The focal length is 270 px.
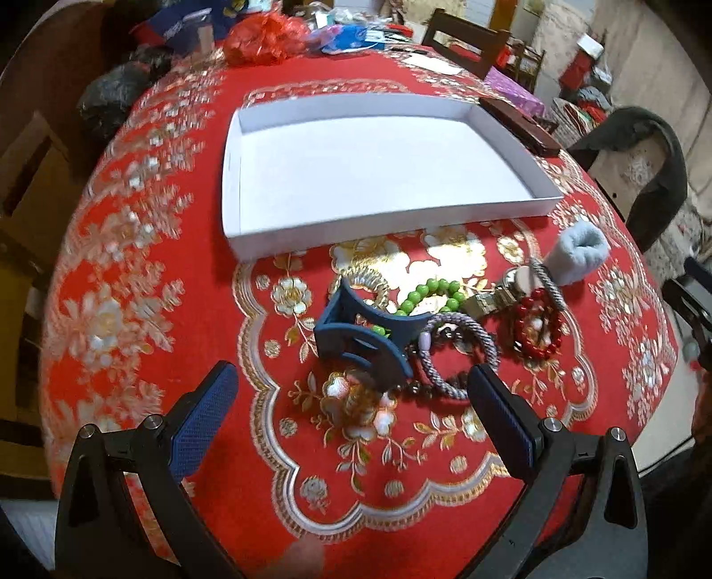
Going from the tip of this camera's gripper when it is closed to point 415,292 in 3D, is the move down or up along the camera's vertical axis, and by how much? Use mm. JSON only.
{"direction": "up", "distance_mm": 34}

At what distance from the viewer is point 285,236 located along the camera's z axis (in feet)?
0.606

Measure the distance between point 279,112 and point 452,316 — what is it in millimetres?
295

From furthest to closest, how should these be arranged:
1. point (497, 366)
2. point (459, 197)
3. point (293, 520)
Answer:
point (459, 197) → point (497, 366) → point (293, 520)

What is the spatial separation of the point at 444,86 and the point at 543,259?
0.428m

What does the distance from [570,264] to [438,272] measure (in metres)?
0.124

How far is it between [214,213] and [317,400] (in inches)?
7.22

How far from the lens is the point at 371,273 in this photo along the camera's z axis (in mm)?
201

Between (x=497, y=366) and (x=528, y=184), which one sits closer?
(x=497, y=366)

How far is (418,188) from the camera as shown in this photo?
0.801 ft

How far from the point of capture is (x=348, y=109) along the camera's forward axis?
288 mm

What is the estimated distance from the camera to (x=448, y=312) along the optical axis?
0.171m

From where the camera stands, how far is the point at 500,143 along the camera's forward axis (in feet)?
0.966

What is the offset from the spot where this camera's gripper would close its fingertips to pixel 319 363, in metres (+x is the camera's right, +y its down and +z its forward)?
(-0.020, 0.011, 0.039)

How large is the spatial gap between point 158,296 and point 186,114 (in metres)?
0.348

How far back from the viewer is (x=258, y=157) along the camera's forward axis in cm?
25.5

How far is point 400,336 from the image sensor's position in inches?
5.33

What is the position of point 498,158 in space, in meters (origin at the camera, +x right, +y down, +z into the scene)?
(0.192, -0.176, 0.293)

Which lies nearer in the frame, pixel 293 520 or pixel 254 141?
pixel 293 520

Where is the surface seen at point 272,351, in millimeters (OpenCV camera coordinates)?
(-52, 39, 170)

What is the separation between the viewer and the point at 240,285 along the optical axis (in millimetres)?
190

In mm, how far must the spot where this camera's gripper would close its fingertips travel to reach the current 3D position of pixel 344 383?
41

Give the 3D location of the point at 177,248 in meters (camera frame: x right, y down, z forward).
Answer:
(-0.151, -0.037, 0.201)

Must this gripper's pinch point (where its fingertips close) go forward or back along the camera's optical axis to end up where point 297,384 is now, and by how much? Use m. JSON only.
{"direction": "forward", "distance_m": 0.032}

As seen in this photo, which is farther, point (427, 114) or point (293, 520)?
point (427, 114)

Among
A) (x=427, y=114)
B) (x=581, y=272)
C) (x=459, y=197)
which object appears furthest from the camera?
(x=427, y=114)

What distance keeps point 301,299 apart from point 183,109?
17.15 inches
